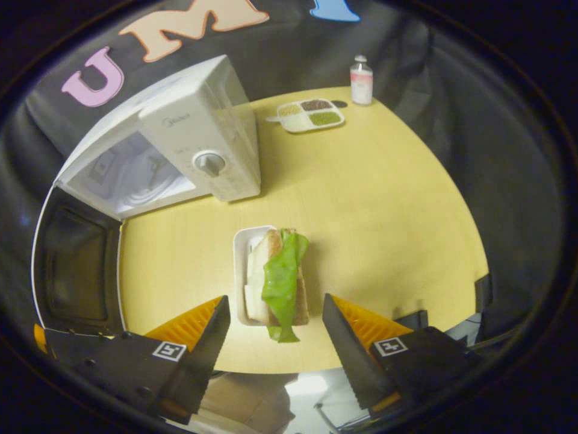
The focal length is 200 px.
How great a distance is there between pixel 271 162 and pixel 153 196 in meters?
0.279

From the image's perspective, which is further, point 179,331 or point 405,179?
point 405,179

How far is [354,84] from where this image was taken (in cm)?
37.6

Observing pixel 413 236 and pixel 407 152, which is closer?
pixel 413 236

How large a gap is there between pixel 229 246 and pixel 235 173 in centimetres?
14.5

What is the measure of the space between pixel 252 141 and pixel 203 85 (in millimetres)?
212

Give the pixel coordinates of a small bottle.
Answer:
[361,80]

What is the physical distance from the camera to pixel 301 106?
45.2cm

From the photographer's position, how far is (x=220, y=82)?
0.184 m

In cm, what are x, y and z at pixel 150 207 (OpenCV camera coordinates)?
(-32.6, -2.8, 36.8)

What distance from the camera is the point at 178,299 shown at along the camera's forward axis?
289mm

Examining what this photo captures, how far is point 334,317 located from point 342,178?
0.290 m

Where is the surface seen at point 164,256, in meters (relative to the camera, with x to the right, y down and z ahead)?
(-0.259, 0.093, 0.334)

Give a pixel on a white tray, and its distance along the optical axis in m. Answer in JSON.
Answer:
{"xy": [243, 264], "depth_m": 0.278}

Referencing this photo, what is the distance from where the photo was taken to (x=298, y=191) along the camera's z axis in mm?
352

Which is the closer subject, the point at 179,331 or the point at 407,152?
the point at 179,331

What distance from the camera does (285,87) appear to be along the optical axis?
1.579 ft

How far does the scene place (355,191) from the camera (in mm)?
332

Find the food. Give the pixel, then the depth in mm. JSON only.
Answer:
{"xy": [279, 277], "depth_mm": 166}

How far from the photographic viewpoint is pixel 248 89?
1.531ft

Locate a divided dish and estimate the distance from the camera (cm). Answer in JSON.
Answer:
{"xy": [310, 114], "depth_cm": 42.9}
